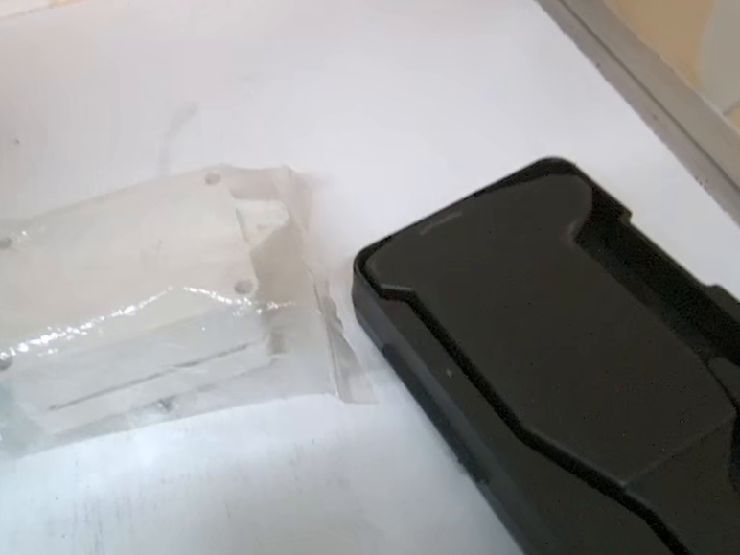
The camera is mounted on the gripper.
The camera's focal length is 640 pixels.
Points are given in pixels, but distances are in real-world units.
The spot at pixel column 353, row 202 and the spot at pixel column 123, row 1 sit about 22.5 cm from each other.
Weighing the spot at pixel column 353, row 202 against the spot at pixel column 123, row 1 for camera distance, the nearer is the spot at pixel column 353, row 202.
Of the spot at pixel column 101, row 232 and the spot at pixel column 673, row 104, the lower depth value goes to the spot at pixel column 101, row 232.
The depth of the spot at pixel column 658, row 539 is 15.9 cm.
The camera sees the spot at pixel column 427, row 41 at a depth of 34.8 cm.
From the viewpoint of this photo, the spot at pixel column 682, row 420 is 18.0 cm away.
